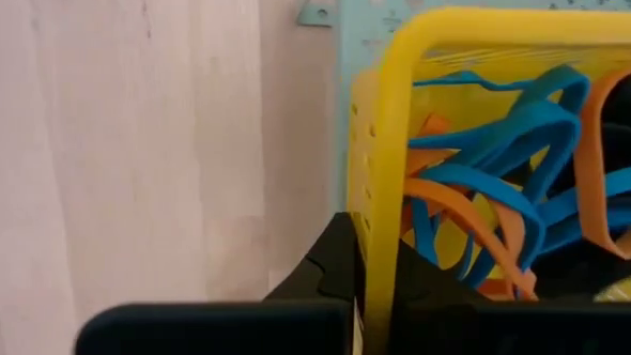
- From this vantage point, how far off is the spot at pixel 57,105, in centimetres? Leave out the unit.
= 23.0
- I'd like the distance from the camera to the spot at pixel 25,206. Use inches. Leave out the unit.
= 9.4
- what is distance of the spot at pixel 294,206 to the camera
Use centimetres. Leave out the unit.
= 28.0
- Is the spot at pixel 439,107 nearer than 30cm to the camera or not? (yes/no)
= yes
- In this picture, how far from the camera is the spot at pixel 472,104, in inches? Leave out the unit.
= 5.6
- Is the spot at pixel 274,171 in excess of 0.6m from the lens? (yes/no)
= no
